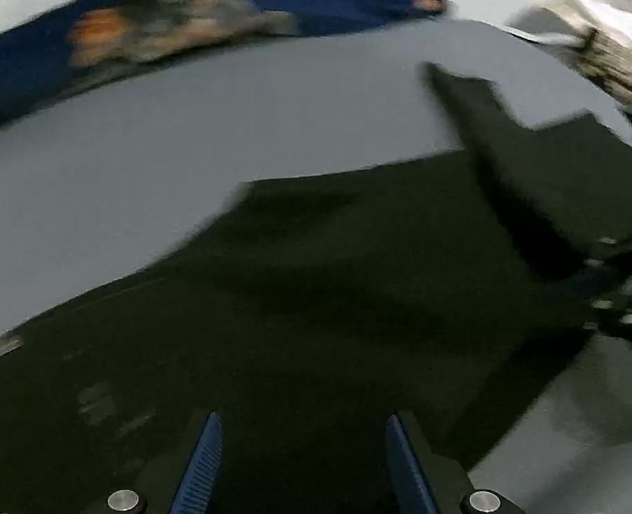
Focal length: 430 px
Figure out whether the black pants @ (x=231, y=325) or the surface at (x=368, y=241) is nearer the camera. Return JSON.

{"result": "black pants @ (x=231, y=325)"}

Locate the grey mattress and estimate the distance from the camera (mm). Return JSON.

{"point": [24, 173], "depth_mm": 339}

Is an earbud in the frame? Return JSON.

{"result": false}

